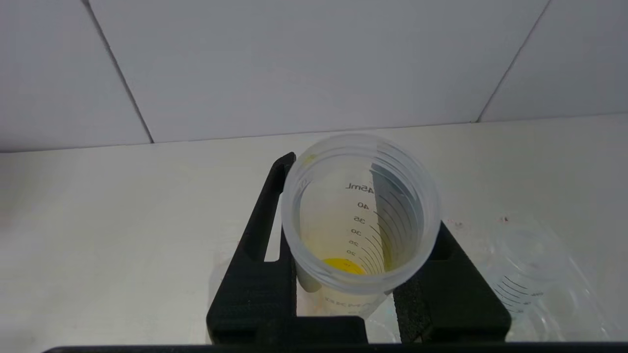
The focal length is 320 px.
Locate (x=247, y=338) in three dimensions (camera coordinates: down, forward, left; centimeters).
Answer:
(3.4, 6.5, 1.3)

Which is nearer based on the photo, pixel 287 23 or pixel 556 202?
pixel 287 23

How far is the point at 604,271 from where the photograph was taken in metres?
0.297

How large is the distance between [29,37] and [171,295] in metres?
0.239

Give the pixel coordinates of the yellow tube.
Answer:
[360,216]

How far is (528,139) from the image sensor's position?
403 millimetres

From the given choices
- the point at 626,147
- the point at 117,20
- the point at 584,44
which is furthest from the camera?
the point at 626,147

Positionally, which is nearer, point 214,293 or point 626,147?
point 214,293

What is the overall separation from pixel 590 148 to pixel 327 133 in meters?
0.336

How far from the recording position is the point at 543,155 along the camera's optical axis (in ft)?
1.270

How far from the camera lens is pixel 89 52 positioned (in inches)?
10.55

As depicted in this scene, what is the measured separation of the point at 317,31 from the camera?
0.932ft

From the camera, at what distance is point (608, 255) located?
0.307 m

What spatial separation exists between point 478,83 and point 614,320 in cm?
25.6

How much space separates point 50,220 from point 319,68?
301mm

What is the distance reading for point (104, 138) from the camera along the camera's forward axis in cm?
34.5

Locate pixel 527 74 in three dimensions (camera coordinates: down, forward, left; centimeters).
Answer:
(-11.4, 35.8, -24.8)

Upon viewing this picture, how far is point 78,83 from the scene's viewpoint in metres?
0.289
